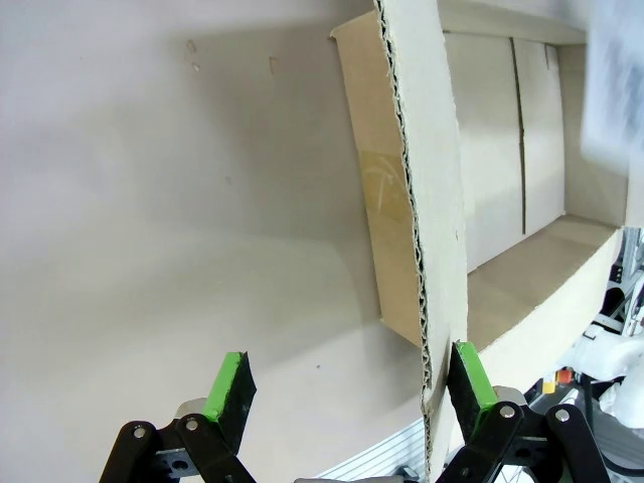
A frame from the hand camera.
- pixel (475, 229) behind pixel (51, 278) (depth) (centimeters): 16.5
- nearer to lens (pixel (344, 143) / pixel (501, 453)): pixel (501, 453)
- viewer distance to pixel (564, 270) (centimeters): 32.5
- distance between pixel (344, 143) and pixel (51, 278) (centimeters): 23.0
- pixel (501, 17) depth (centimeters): 23.3
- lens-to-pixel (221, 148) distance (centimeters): 22.7
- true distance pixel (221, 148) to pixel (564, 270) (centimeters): 34.5
